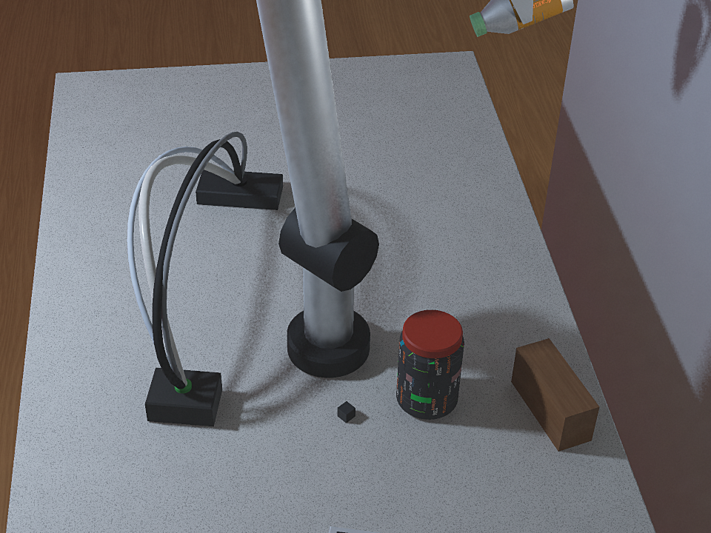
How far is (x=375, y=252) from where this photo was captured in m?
1.48

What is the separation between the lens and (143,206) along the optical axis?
58.46 inches

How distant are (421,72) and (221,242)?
22.44 inches

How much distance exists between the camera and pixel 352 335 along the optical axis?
1.58 metres

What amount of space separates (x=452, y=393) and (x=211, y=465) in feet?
1.03

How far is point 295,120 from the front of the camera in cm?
128.4

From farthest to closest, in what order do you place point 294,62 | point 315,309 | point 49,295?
1. point 49,295
2. point 315,309
3. point 294,62

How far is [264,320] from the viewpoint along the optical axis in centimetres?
164.5

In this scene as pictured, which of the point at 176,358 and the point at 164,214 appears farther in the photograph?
the point at 164,214

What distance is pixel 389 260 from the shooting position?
1.74m

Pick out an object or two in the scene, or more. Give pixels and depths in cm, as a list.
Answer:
- cube (346, 411): 150.2 cm
- block (555, 394): 146.5 cm

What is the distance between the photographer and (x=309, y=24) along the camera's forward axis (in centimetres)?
119.4

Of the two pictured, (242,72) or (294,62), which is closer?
(294,62)

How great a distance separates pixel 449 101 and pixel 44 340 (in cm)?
83.4

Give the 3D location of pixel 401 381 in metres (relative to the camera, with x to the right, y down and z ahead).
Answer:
(0.058, 0.145, 1.493)

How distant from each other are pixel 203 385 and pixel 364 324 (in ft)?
0.77

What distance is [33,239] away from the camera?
2.99 metres

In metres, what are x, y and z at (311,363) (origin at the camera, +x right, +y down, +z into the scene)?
(-0.058, 0.127, 1.550)
